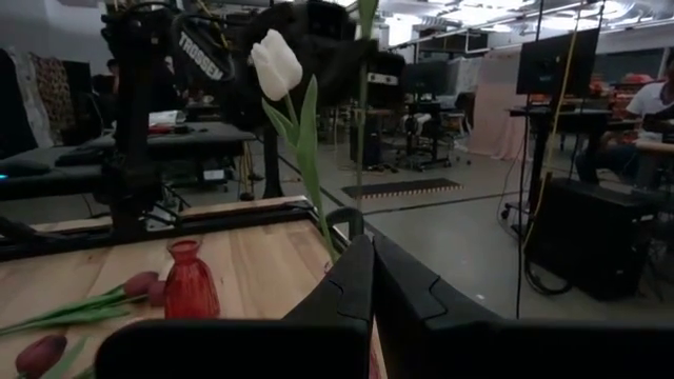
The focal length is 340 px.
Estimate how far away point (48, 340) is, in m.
0.351
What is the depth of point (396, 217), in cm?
290.7
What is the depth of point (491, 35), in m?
5.035
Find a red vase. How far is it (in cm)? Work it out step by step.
Location: (191, 283)
Edge pixels: (167, 279), (212, 278)
Size in pixels = sqrt((212 - 167)^2 + (279 - 278)^2) = 45 px
True size: about 5.1 cm
Depth = focal length * true size / size in pixels = 340 * 5.1 / 45 = 38.5 cm
